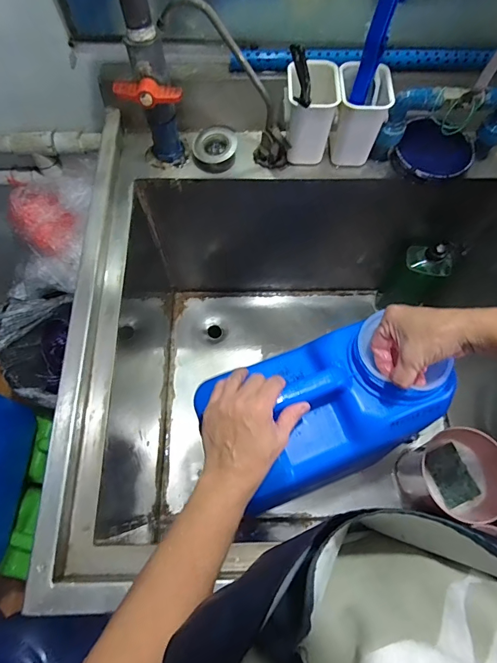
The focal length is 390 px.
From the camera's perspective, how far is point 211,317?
93.9cm

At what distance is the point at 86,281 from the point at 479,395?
2.613 feet

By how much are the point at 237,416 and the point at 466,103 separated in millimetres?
526

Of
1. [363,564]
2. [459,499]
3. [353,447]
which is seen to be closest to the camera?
[363,564]

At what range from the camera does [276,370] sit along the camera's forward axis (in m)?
0.538

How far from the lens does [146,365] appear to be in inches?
37.32

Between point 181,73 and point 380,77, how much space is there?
0.298 metres

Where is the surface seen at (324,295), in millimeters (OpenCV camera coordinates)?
(187, -87, 964)

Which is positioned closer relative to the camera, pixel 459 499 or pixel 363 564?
pixel 363 564

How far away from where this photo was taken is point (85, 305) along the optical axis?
501mm

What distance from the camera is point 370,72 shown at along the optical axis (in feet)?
1.713

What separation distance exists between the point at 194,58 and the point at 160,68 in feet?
0.418

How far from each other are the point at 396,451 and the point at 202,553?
1.949 ft

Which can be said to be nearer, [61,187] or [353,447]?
[353,447]

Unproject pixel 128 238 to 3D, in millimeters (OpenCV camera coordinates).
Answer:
(-175, -135, 577)

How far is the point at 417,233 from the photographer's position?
790 millimetres

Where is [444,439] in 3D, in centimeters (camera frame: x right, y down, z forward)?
(35.9, 19.7, 72.2)

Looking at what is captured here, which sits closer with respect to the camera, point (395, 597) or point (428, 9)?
point (395, 597)

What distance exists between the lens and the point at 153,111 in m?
0.565

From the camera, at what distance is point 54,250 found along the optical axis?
0.820m

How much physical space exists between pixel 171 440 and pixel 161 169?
528 millimetres

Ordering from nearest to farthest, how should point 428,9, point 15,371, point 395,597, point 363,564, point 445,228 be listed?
point 395,597 < point 363,564 < point 428,9 < point 445,228 < point 15,371

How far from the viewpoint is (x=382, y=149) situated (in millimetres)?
612
